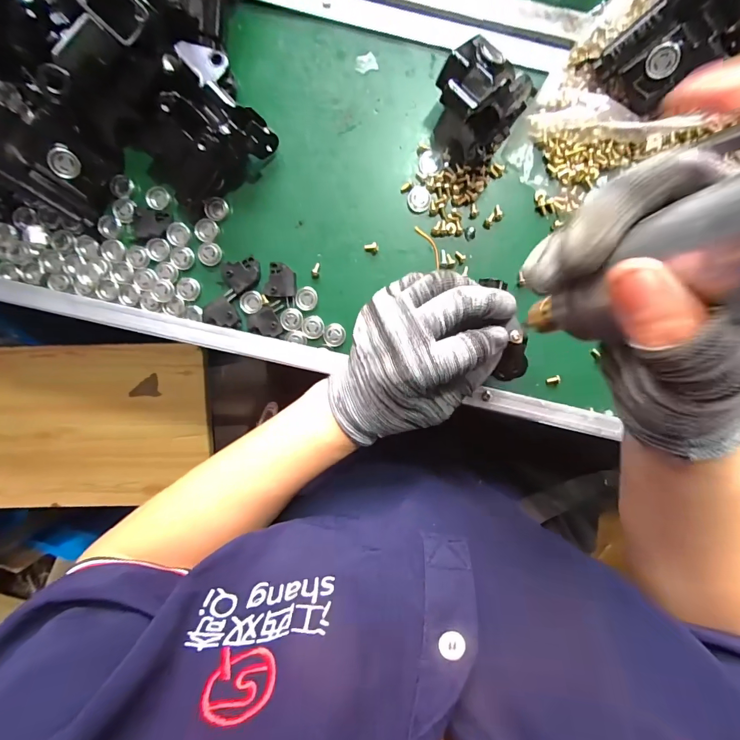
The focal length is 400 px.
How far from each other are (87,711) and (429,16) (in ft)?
1.435

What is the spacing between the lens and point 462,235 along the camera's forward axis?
12.52 inches

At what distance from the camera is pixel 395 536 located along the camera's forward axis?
225 millimetres

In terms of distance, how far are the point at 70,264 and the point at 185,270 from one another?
91 mm

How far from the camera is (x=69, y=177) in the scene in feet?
0.931

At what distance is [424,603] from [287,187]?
0.301 metres

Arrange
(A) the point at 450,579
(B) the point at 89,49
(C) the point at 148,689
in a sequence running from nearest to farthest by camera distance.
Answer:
(C) the point at 148,689
(A) the point at 450,579
(B) the point at 89,49

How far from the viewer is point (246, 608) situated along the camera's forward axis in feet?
0.637

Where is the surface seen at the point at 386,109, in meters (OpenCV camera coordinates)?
(0.013, -0.204, 0.310)

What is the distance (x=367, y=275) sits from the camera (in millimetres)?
325

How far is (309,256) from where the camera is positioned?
321 millimetres

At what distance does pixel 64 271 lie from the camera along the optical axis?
320mm

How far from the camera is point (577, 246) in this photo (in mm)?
141

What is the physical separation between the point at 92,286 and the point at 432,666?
0.350 meters

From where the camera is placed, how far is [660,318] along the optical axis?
0.379 feet

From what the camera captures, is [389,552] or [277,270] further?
[277,270]

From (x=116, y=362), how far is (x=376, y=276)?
0.425 metres

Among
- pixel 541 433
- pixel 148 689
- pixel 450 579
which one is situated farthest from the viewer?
pixel 541 433

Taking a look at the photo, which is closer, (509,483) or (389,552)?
(389,552)

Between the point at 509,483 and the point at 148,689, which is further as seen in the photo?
the point at 509,483

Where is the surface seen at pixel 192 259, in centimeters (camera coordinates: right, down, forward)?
(-14.4, -9.0, 32.1)

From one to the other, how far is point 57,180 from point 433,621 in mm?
374

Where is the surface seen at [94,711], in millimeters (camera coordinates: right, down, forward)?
(-94, 117, 135)
